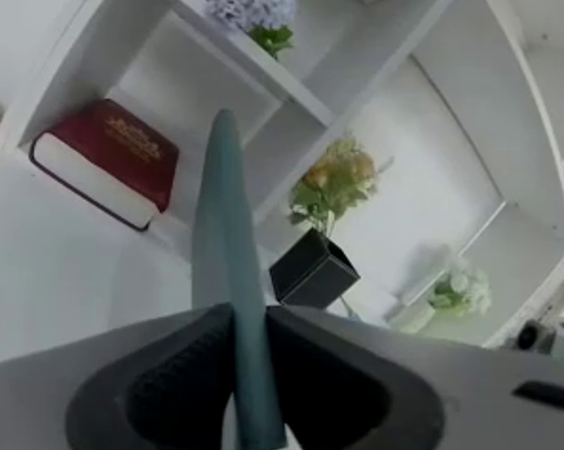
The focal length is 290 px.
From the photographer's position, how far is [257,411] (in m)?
0.10

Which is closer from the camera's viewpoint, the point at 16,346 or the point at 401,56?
the point at 16,346

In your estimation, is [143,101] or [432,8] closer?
[432,8]

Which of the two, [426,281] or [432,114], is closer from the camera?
[432,114]

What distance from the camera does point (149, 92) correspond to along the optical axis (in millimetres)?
429

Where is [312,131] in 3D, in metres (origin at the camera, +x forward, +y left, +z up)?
(0.320, -0.037, 0.107)

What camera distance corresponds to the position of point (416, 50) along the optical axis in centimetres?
47.0

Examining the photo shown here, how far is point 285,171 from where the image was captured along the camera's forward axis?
0.31m

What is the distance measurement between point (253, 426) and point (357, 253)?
661 millimetres

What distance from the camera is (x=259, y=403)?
9.7cm

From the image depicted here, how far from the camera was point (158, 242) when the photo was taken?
0.34 meters

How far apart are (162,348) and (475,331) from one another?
0.85 meters

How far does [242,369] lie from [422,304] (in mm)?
805

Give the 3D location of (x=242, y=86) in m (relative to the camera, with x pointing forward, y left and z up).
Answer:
(0.461, 0.068, 0.244)

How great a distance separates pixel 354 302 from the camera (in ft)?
2.46

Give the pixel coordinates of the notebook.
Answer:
(221, 232)

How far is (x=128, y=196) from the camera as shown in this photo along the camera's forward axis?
287mm

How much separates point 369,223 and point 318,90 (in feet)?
1.28
